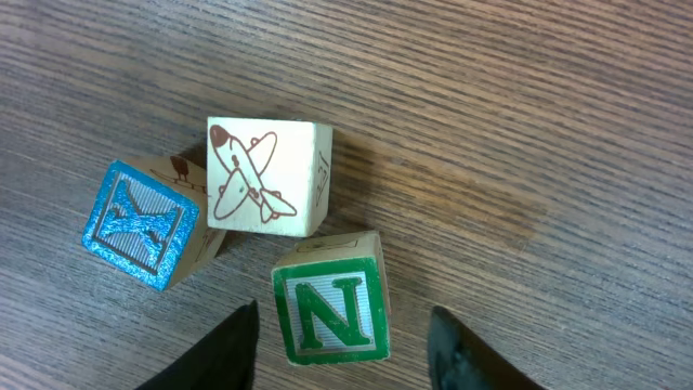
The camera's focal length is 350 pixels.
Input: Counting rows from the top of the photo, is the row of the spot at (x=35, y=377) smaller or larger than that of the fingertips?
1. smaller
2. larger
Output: 2
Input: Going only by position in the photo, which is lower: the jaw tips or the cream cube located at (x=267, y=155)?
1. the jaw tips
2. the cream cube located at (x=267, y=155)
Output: 1
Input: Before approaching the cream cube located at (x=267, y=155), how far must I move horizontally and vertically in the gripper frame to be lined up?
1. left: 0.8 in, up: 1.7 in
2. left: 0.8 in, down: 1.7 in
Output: 1
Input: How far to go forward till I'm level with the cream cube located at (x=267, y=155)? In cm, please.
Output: 1.5 cm
